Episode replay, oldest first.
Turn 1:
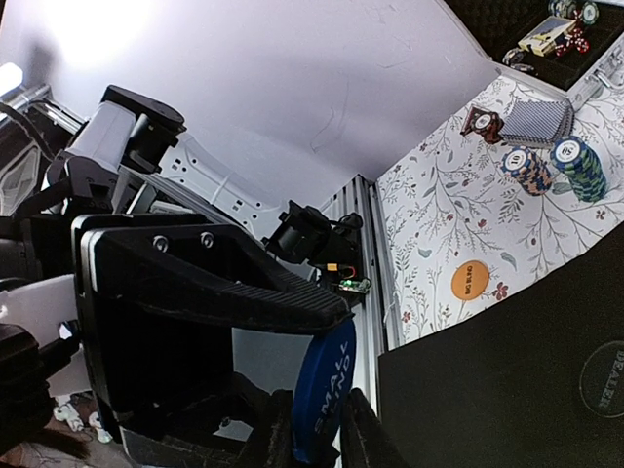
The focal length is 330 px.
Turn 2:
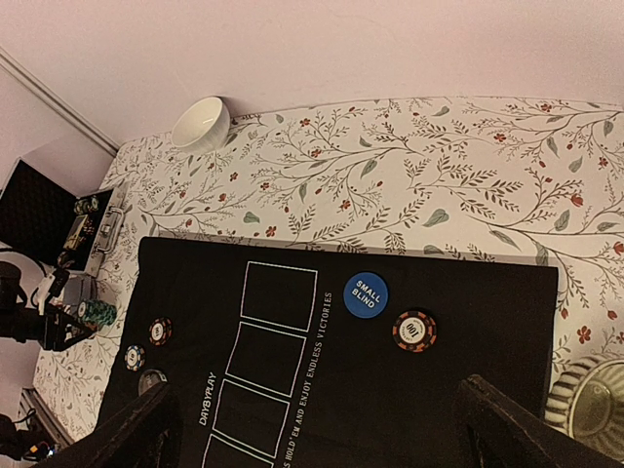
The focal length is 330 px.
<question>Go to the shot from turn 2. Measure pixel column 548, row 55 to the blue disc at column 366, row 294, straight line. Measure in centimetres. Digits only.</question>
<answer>37.0</answer>
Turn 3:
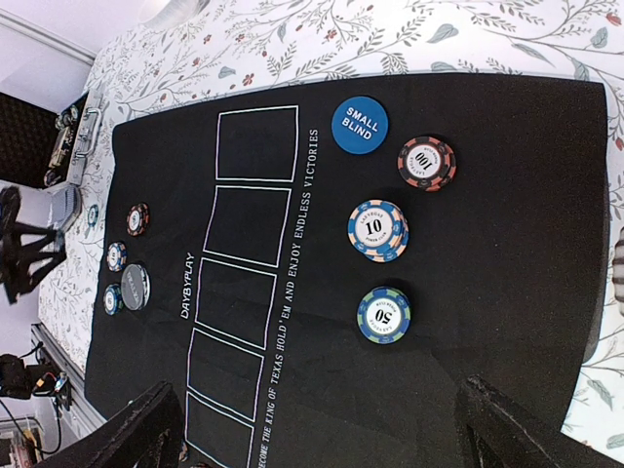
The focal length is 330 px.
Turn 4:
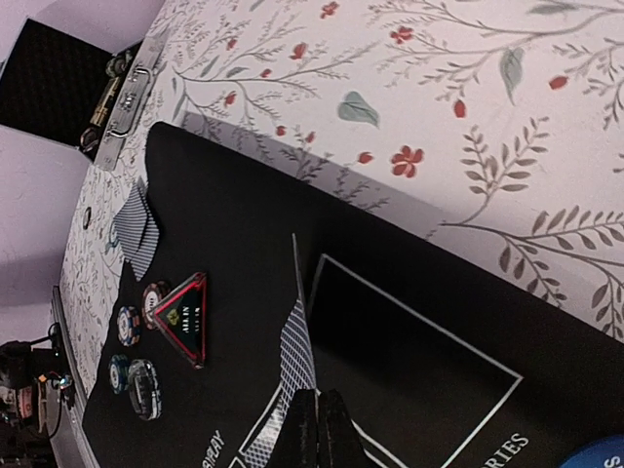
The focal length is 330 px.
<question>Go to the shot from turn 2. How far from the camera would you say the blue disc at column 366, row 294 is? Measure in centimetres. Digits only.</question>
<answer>34.4</answer>
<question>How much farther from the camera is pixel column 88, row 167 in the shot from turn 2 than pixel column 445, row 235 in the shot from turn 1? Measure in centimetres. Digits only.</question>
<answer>35.6</answer>
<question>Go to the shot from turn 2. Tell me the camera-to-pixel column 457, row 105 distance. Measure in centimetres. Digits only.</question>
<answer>41.2</answer>
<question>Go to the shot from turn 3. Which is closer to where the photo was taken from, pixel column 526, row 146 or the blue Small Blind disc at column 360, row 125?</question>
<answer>pixel column 526, row 146</answer>
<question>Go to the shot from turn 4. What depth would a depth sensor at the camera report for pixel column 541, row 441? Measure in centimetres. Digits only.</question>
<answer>8.5</answer>
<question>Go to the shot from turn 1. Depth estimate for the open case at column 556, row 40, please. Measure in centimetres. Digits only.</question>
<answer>35.1</answer>
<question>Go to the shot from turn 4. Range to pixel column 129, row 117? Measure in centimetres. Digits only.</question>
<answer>39.9</answer>
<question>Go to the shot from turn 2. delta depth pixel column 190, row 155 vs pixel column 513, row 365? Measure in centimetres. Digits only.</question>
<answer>35.8</answer>
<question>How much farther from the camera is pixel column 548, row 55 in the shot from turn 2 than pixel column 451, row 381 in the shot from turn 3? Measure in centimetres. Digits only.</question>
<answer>9.0</answer>
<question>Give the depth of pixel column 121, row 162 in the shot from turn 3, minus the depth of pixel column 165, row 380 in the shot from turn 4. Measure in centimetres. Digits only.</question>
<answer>19.0</answer>
